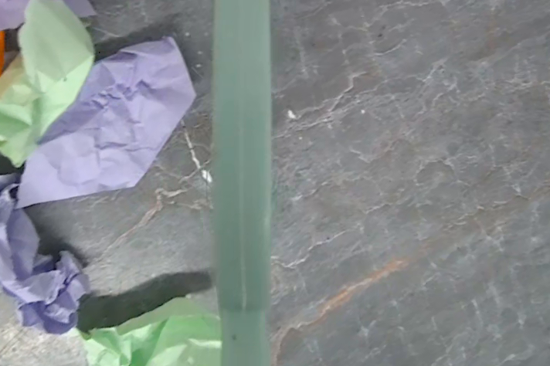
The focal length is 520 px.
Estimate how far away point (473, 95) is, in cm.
27.0
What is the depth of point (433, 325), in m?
0.286
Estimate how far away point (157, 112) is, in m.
0.225
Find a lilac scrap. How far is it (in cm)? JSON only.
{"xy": [101, 144], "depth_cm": 22.1}
